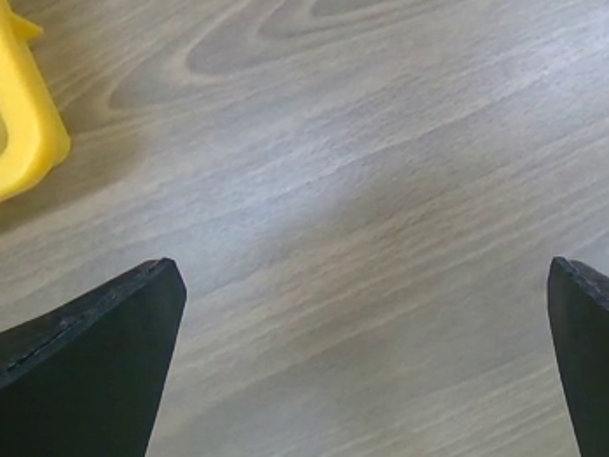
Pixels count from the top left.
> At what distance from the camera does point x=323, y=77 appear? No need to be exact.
approx. 0.29 m
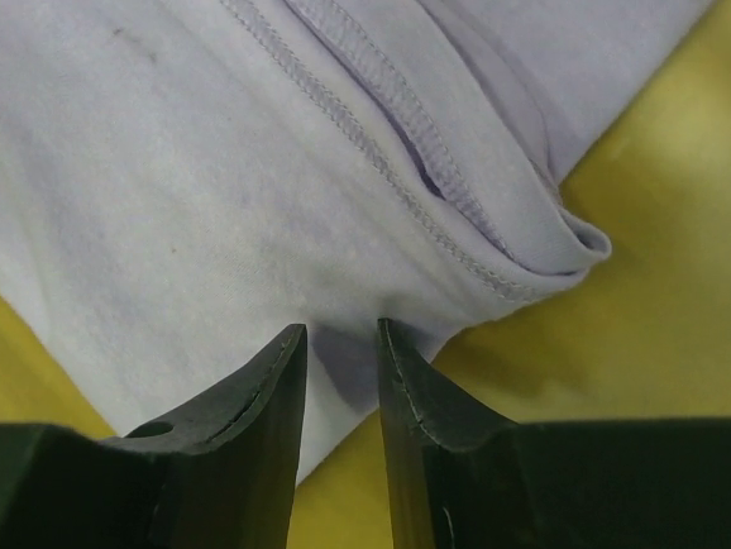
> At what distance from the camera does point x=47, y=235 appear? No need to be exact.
approx. 0.18 m
